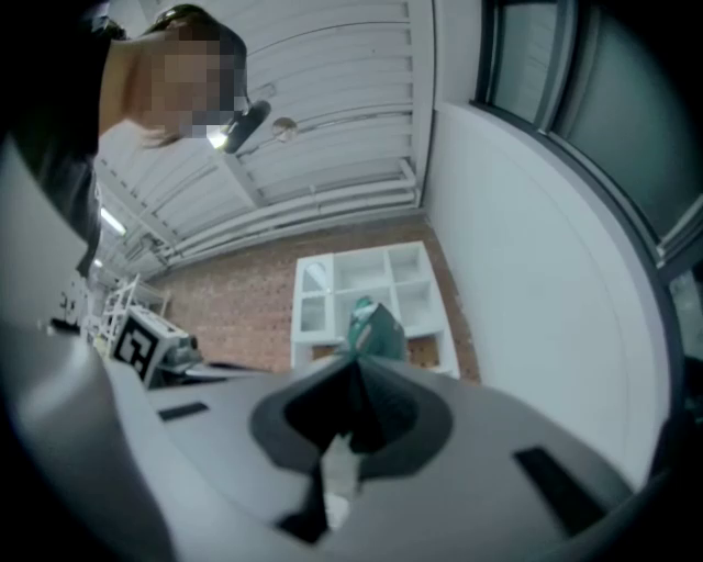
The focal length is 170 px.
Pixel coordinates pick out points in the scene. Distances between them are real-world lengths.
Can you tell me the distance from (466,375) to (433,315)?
1.851ft

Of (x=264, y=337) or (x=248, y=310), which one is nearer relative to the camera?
(x=264, y=337)

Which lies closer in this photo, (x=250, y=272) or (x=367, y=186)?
(x=367, y=186)

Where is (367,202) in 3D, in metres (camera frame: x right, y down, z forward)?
(0.119, -0.730, 1.507)

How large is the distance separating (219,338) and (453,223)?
8.142 feet

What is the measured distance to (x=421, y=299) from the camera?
124.2cm

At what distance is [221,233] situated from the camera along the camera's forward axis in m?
1.724

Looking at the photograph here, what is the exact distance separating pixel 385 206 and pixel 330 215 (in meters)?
0.580

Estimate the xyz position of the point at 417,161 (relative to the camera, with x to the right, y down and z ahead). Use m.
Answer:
(0.594, -1.102, 1.322)

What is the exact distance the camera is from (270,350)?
1291 millimetres

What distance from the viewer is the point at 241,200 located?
165.5 centimetres

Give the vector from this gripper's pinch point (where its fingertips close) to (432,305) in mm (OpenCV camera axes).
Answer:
(547, 138, 985)

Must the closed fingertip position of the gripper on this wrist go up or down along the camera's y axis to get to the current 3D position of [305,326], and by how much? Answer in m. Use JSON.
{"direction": "down", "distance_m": 0.261}

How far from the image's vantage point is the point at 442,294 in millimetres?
1301

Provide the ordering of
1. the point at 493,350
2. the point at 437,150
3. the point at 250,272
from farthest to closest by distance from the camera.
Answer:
the point at 250,272 → the point at 437,150 → the point at 493,350

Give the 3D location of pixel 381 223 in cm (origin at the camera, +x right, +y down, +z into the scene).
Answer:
(29.0, -59.8, 173.5)

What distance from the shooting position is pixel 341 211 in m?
1.663

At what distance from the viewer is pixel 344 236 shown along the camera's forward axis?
1.719m

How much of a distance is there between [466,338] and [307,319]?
1212 millimetres

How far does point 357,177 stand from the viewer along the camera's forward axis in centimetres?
164.2

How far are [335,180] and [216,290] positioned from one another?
6.266 feet

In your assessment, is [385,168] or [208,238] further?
[208,238]

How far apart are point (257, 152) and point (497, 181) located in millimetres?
1944

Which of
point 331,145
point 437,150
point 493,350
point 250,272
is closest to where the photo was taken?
point 493,350

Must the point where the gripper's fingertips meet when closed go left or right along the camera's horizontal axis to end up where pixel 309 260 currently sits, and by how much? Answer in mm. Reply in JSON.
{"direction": "left", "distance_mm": 347}

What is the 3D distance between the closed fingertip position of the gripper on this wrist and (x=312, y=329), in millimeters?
993

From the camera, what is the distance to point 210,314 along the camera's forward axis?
155.0 centimetres
